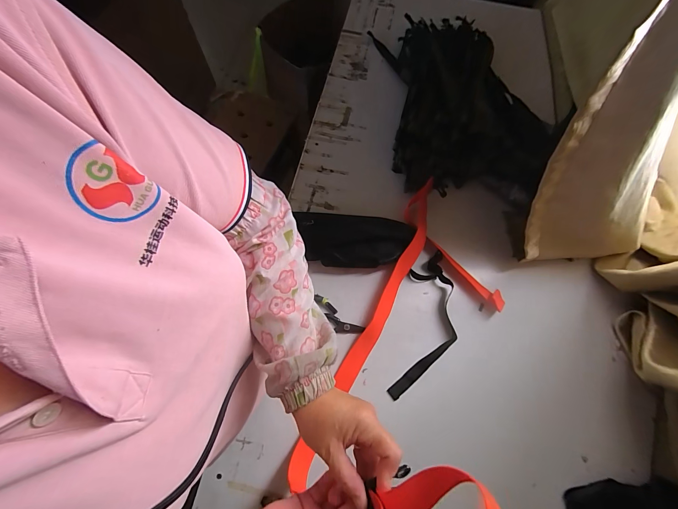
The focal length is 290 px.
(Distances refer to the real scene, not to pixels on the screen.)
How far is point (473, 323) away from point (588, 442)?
0.937ft

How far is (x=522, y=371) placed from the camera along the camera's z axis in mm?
593

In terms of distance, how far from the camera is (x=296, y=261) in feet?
1.08

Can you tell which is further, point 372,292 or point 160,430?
point 372,292

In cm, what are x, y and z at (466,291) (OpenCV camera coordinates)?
(27.6, 8.0, 62.8)

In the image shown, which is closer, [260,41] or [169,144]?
[169,144]

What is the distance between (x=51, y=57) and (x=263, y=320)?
0.25 meters

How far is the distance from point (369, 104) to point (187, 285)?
756 mm

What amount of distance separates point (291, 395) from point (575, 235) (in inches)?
24.00

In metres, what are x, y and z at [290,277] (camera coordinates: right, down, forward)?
(-0.054, 0.025, 0.323)

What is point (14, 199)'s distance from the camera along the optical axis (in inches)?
5.35

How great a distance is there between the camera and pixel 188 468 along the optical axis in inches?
8.87

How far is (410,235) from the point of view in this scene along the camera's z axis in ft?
1.97

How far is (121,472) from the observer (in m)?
0.18

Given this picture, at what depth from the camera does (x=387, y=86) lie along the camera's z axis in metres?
0.81

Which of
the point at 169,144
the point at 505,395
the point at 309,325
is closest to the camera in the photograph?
the point at 169,144

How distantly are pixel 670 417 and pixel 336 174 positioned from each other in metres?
0.81

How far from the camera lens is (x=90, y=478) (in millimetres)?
171

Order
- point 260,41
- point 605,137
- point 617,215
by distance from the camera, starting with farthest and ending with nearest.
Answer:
point 260,41, point 617,215, point 605,137

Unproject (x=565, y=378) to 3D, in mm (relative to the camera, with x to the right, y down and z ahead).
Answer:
(460, 251, 588)

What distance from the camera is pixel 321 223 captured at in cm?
60.2

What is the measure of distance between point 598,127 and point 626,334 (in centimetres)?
45.4

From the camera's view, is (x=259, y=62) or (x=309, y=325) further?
(x=259, y=62)
